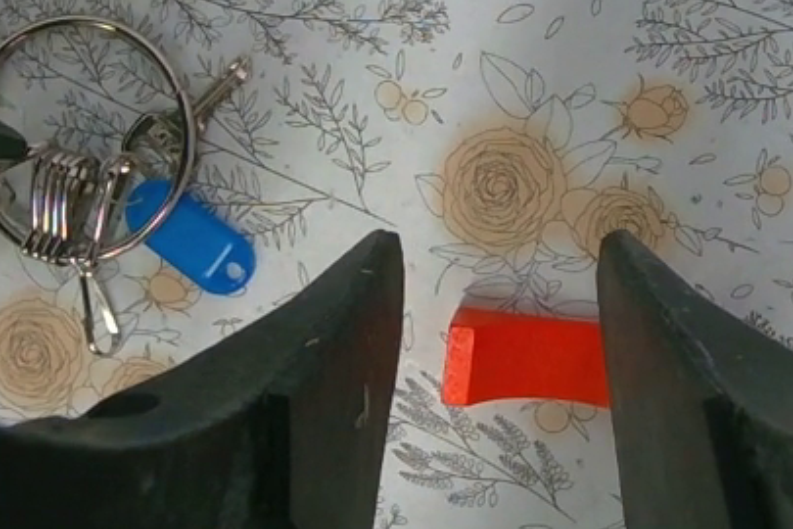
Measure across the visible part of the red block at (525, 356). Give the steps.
True size ≈ 2.5 cm
Opposite edges: (525, 395), (526, 315)
Size in the image = √((526 - 525)² + (395 - 315)²) = 80 px
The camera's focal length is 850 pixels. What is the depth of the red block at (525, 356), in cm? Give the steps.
Depth = focal length × true size / size in the image = 850 × 2.5 / 80 = 26.6 cm
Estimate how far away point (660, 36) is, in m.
0.276
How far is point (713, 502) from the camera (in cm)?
6.7
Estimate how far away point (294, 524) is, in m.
0.075
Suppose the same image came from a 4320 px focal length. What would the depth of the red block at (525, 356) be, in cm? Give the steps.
Depth = focal length × true size / size in the image = 4320 × 2.5 / 80 = 135.0 cm
